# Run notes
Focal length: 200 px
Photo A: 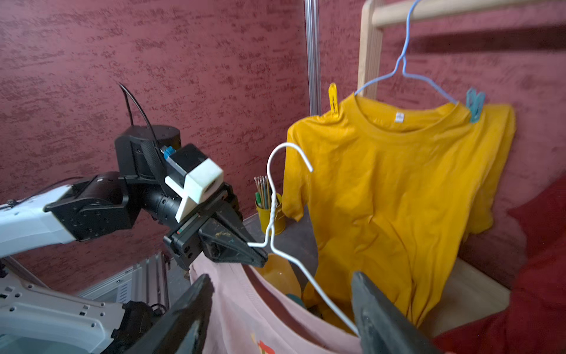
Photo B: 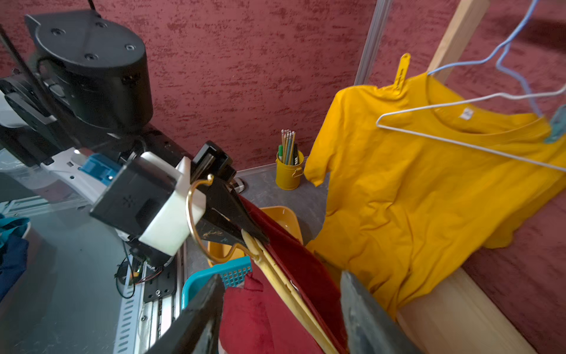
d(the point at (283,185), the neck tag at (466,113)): 516 mm.
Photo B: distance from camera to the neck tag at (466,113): 327 mm.
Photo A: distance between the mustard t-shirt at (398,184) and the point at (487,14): 316 mm.
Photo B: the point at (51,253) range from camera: 537 mm.
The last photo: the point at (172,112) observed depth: 615 mm.
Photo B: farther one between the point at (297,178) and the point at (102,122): The point at (297,178).
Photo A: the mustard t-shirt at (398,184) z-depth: 437 mm.
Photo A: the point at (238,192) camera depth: 800 mm.
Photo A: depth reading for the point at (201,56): 565 mm.
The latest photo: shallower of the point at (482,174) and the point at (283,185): The point at (482,174).
